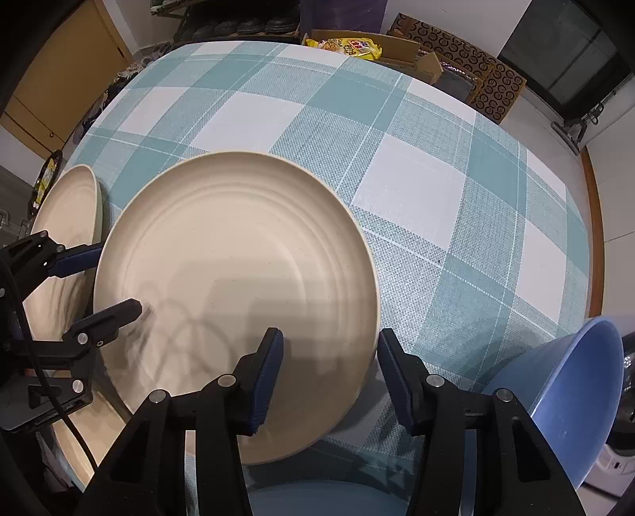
what is distance of the spot at (306, 459) to the camera
Answer in inches. Tell me briefly.
Estimated at 5.2 inches.
How distant is the spot at (405, 273) from the spot at (308, 307)? Answer in inches. Tell me briefly.
2.6 inches
Please report the distance between the lens and the spot at (331, 172). Answer in inches. Tell me briefly.
The depth is 6.4 inches.
Along the viewing direction, how far away is the spot at (404, 457)? Answer in inches. Tell me briefly.
Its depth is about 5.2 inches.
Camera-to-spot at (271, 214) range? Answer in inches. Tell me briefly.
5.9 inches, roughly.
Along the viewing direction, how far away is the spot at (215, 283)? Answer in inches. Tell me briefly.
I'd estimate 5.7 inches.
How far would I have to move to get from the spot at (404, 457) to the spot at (331, 172) in a straight line? Answer in inches. Tell me briefly.
Looks like 8.4 inches.
